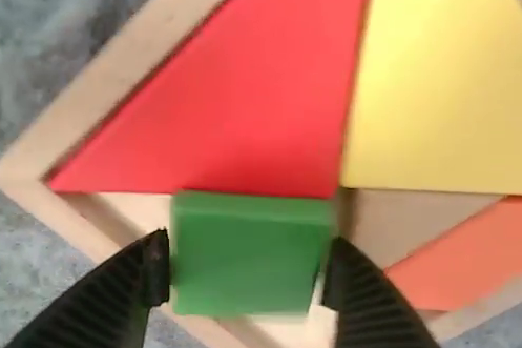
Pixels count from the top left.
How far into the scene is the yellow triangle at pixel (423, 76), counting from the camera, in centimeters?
10.3 cm
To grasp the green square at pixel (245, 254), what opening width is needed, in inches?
1.5 in
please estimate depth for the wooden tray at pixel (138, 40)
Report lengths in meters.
0.104 m
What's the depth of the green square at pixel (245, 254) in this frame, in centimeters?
11.8 cm
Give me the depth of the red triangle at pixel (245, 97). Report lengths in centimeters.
10.7 cm
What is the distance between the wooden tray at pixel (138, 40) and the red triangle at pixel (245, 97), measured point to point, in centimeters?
2.7 cm
